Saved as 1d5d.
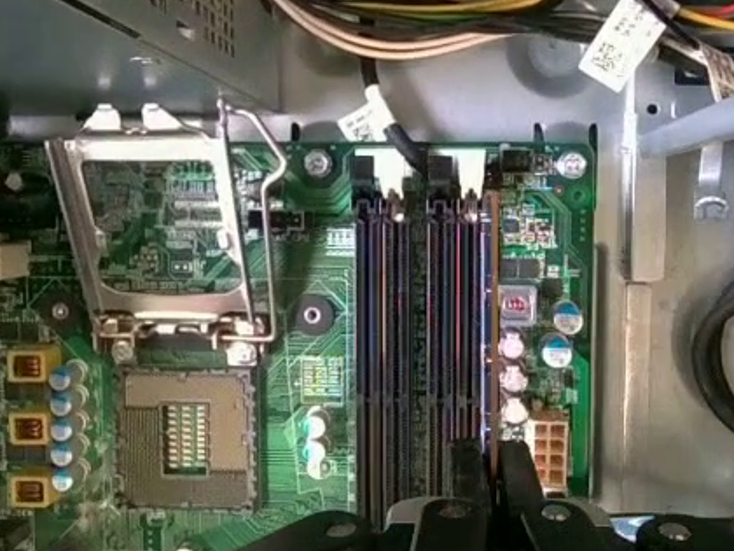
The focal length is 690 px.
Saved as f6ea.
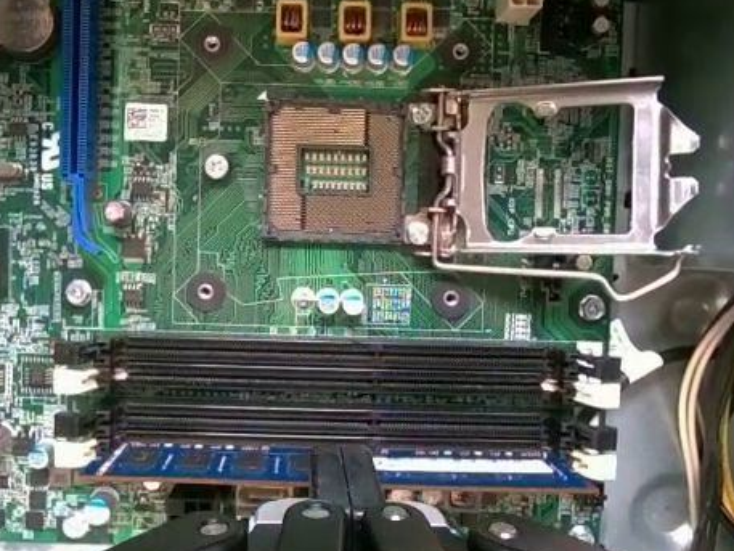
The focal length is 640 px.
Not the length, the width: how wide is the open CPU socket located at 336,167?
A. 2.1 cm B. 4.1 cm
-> B.
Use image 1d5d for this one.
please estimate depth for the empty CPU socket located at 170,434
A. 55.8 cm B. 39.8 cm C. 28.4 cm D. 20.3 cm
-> D.
